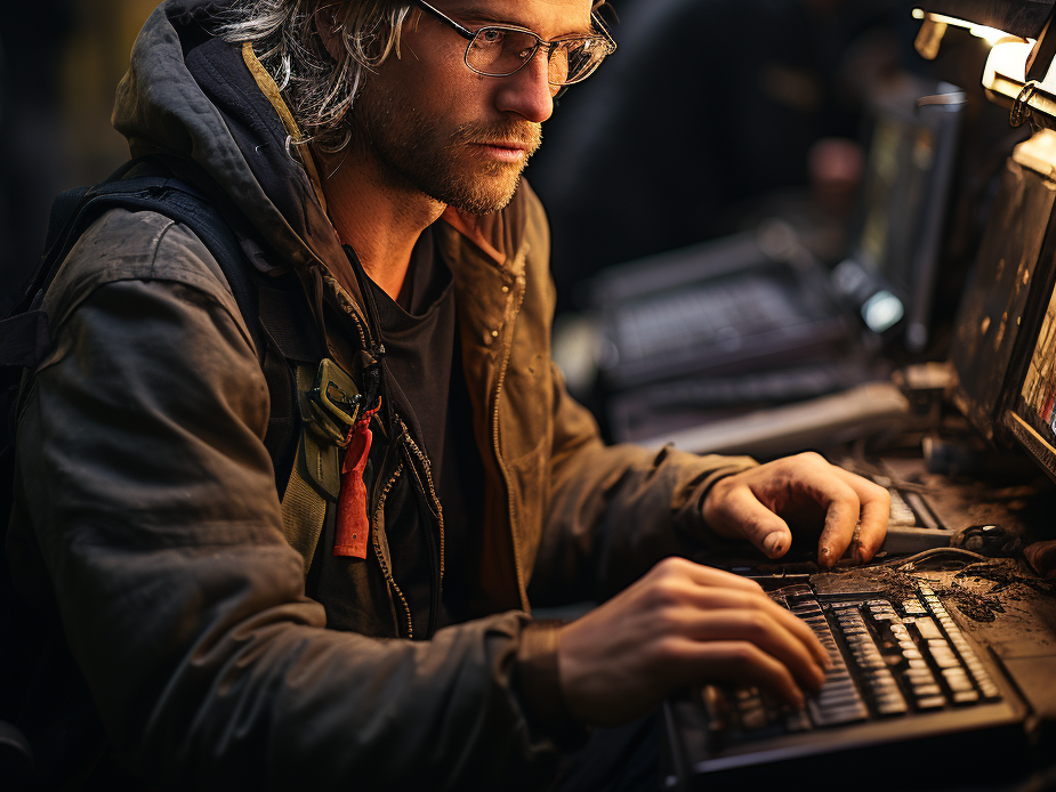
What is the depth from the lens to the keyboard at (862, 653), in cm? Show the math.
Edge pixels: (700, 694), (975, 653)
Actual size parallel to the image plane ~ 27.4 cm
Size in pixels = sqrt((975 - 700)**2 + (694 - 653)**2) = 278 px
Focal length ~ 1130 px
Depth = focal length * actual size / size in pixels = 1130 * 27.4 / 278 = 111.4 cm
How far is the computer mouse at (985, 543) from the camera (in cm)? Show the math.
Edge pixels: (953, 534), (1020, 551)
Actual size parallel to the image plane ~ 9.0 cm
Size in pixels = sqrt((1020 - 953)**2 + (551 - 534)**2) = 69 px
Depth = focal length * actual size / size in pixels = 1130 * 9.0 / 69 = 147.4 cm
